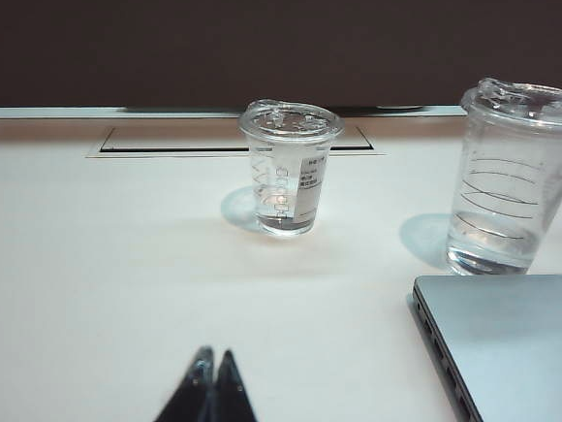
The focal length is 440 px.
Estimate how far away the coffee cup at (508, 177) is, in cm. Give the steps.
Real span ~ 14.8 cm
Edges: (498, 273), (518, 84)
Apparent span = sqrt((518 - 498)**2 + (273 - 84)**2) = 190 px
Distance from the camera = focal length * real span / apparent span = 440 * 14.8 / 190 = 34.3 cm
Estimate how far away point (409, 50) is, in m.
0.666
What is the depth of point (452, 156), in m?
0.607
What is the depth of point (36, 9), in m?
0.591
